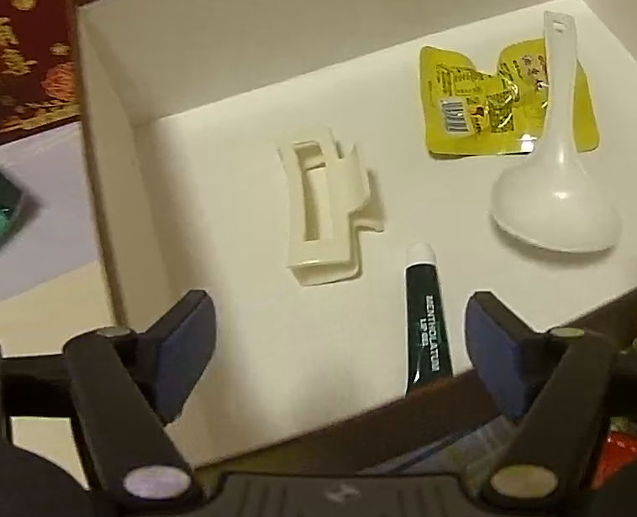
Of the spot at [427, 36] and the spot at [126, 449], nearest the camera position is the spot at [126, 449].
Of the spot at [126, 213] and the spot at [623, 310], the lower depth value goes to the spot at [623, 310].
The spot at [120, 461] sits seven centimetres from the camera.
Measured point to point, the spot at [623, 310] and the spot at [126, 449] are eighteen centimetres apart.
The estimated depth of the spot at [113, 217] from the camera is twenty-four centimetres.
The distance from the camera to the spot at [560, 428] is seven centimetres.
